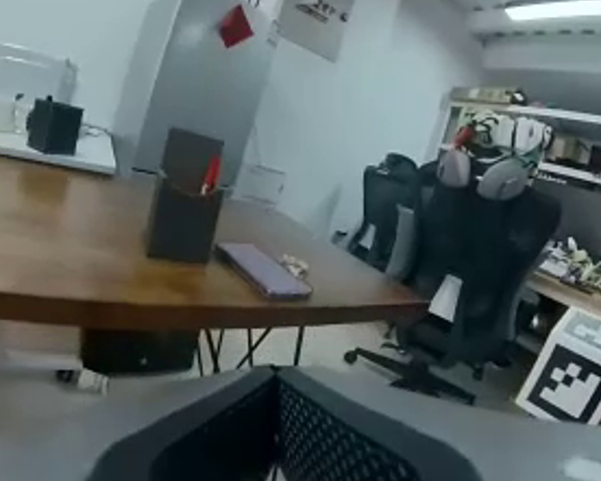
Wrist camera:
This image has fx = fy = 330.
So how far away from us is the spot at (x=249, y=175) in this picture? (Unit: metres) The camera sees the spot at (x=249, y=175) at a depth of 1.96 m.
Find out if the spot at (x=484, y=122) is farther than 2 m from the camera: no
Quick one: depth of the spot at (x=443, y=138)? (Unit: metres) The camera's distance to the spot at (x=443, y=138) comes out to 3.11 m.
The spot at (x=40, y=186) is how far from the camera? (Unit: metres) The spot at (x=40, y=186) lies at roughly 0.47 m from the camera.
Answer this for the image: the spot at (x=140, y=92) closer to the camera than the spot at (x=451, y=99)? yes
